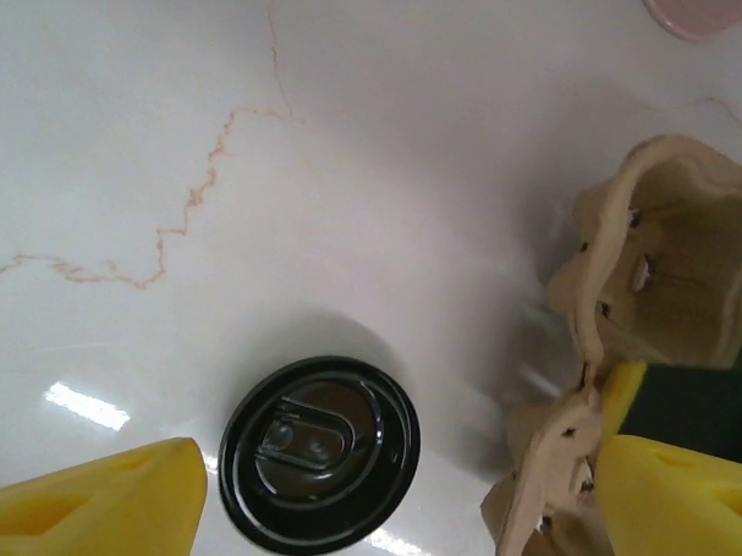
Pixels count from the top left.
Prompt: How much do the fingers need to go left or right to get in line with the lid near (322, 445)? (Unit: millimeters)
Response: Left by 34 mm.

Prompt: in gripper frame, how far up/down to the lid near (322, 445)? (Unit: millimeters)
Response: Down by 91 mm.

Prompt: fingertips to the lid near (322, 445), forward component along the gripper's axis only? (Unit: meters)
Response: 0.097 m.

